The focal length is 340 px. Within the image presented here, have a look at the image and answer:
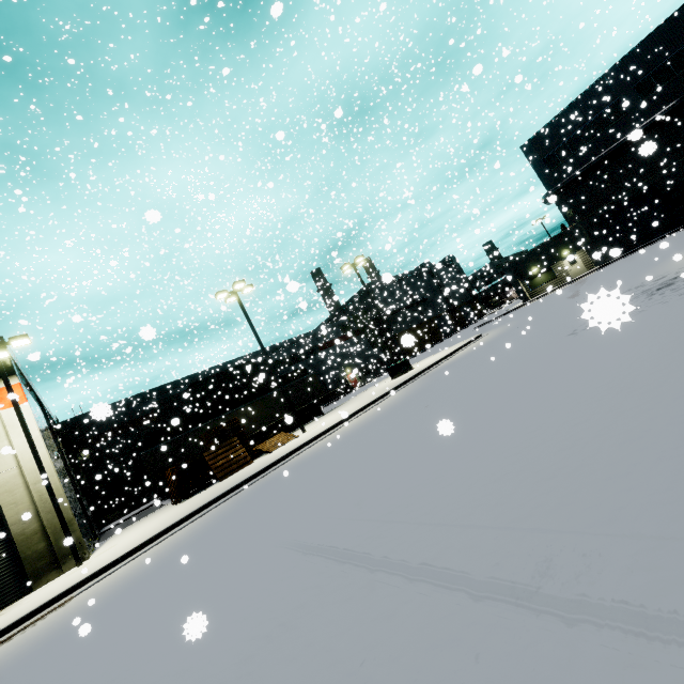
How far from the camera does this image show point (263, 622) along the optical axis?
11.6ft

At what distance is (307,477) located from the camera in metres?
9.35

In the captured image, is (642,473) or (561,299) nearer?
(642,473)

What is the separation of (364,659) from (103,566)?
39.0ft

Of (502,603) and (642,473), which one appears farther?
(642,473)

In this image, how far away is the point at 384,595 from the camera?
9.71 feet

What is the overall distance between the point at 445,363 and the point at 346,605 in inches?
728

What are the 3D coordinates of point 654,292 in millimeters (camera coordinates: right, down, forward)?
(8862, -1409, 9695)

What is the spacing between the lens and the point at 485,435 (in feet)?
18.0

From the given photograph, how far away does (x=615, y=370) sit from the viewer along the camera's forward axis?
5387 millimetres

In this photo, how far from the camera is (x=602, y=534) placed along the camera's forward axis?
2.43 meters

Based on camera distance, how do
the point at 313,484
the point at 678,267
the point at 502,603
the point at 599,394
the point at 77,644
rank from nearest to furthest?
the point at 502,603
the point at 599,394
the point at 77,644
the point at 313,484
the point at 678,267

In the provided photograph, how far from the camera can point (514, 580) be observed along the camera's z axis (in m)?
2.43

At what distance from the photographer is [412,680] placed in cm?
210

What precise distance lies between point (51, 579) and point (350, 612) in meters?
18.1

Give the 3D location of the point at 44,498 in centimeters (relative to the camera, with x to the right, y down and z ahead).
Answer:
(-1286, 677, 1478)

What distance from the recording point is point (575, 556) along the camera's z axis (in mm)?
2357

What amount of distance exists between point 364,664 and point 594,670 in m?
1.44

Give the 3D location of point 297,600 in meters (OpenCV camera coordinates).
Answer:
(-0.47, 2.73, 3.62)

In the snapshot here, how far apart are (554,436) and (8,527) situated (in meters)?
20.1

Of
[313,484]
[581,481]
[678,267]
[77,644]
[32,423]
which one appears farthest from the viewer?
[32,423]

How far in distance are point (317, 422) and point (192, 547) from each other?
14997mm

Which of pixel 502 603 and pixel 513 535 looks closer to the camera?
pixel 502 603
